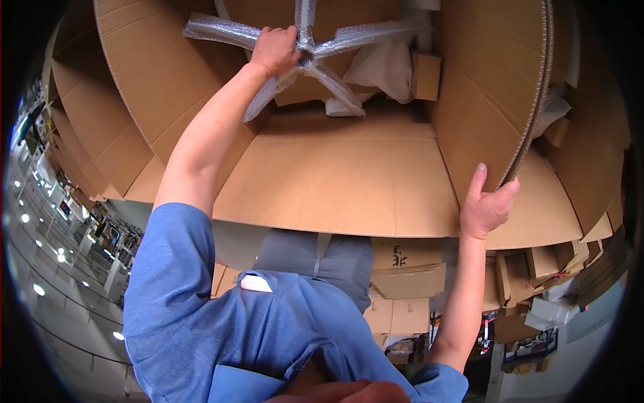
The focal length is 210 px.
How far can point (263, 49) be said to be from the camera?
319 millimetres

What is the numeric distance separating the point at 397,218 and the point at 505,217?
0.769ft

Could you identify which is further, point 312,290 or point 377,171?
point 377,171

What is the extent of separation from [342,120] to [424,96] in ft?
1.032

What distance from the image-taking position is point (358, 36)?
0.346 metres

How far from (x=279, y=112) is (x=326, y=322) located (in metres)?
0.833

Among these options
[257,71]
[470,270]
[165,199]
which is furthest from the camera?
[257,71]

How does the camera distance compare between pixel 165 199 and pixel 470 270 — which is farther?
pixel 470 270

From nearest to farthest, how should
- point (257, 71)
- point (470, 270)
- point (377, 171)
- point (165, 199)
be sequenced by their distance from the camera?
1. point (165, 199)
2. point (470, 270)
3. point (257, 71)
4. point (377, 171)

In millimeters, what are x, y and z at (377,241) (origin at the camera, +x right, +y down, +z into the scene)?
(452, 356, 1614)

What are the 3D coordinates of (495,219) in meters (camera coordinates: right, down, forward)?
(0.282, 0.036, 0.245)

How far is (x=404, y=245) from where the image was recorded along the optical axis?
4.991 feet

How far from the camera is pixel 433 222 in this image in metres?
0.403

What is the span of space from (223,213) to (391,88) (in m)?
0.641

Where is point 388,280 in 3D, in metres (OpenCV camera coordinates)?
(0.492, 0.613, 1.385)

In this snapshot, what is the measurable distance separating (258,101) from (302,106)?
1.127ft

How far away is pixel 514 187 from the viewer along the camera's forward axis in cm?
21.9

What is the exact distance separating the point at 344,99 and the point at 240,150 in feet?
1.263

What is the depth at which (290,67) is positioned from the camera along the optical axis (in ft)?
1.160

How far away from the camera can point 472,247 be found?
0.910ft

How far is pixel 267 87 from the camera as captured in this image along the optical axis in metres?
0.477

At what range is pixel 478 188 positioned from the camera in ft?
0.873
